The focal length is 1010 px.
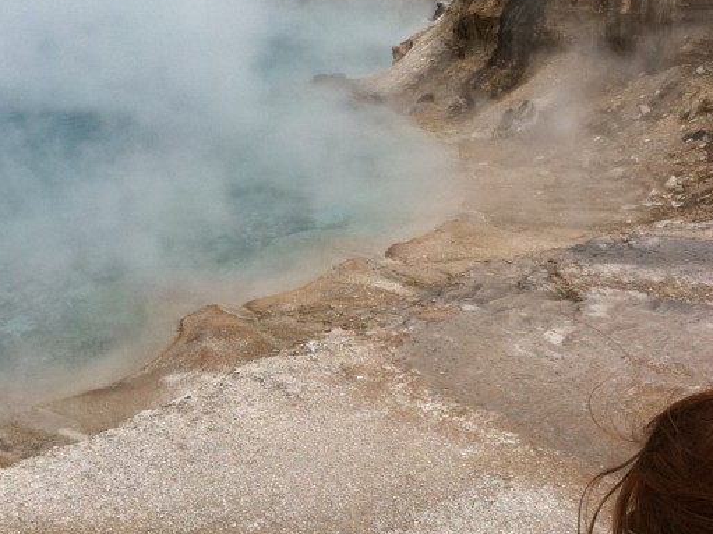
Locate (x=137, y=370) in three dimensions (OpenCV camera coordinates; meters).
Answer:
(-1.74, 0.82, 8.27)

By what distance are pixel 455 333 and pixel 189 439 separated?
1698 millimetres

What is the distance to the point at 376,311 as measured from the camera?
270 inches

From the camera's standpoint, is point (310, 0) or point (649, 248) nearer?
point (649, 248)

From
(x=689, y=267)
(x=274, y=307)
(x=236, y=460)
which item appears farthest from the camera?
(x=274, y=307)

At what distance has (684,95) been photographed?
12.6 meters

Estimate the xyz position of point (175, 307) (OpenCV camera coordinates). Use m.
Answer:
(-1.64, 0.36, 9.38)

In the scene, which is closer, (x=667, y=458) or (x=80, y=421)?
(x=667, y=458)

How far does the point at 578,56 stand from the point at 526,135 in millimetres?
1617

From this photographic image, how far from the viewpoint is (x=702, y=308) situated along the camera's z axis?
570cm

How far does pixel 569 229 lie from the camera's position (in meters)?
10.8

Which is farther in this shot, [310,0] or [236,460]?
[310,0]

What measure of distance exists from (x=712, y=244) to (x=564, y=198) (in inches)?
208

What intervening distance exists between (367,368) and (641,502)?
167 inches

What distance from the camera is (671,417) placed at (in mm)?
1225

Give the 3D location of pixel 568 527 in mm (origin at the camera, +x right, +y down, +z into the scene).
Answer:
(828, 1017, 3909)

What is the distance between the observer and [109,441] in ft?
16.5

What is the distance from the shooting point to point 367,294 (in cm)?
873

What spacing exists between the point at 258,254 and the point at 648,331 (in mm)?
5726

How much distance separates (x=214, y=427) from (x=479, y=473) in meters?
1.38

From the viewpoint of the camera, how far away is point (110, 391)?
24.6ft

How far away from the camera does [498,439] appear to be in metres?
4.61

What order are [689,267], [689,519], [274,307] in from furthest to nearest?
[274,307], [689,267], [689,519]
